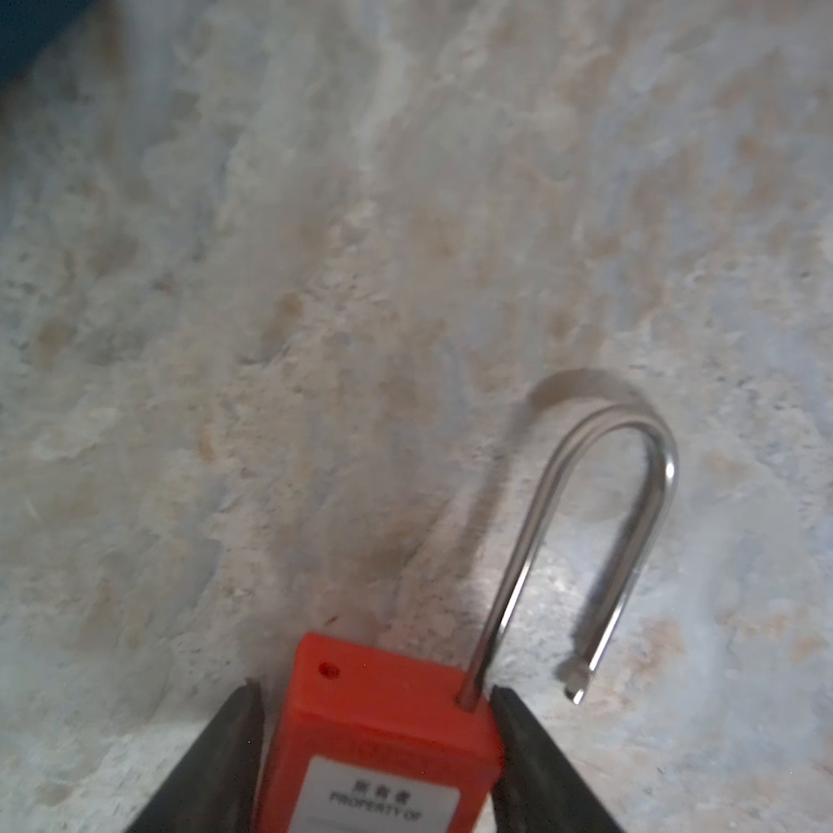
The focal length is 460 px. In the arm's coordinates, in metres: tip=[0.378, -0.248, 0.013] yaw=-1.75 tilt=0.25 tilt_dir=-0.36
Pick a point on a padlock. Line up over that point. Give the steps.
Padlock: pixel (384, 756)
Where the gripper would land: (363, 711)
Error right in the image ≈ 0.002 m
Error up in the image ≈ 0.005 m (measured in the arm's xy plane; from this camera angle, the point appears below the landing spot)
Image right, in the arm's axes = (cos(yaw), sin(yaw)) = (cos(-1.75), sin(-1.75)) = (-0.178, -0.984)
Image up, in the arm's axes = (-sin(yaw), cos(yaw)) = (0.984, -0.178)
Move = error right × image right + error up × image up = 0.002 × (-0.178, -0.984) + 0.005 × (0.984, -0.178) = (0.005, -0.003) m
Target = tip + move = (0.378, -0.248) + (0.005, -0.003) = (0.383, -0.251) m
Distance to move = √(0.005² + (-0.003)²) = 0.006 m
Already lined up (within 0.02 m)? 0.006 < 0.02, so yes
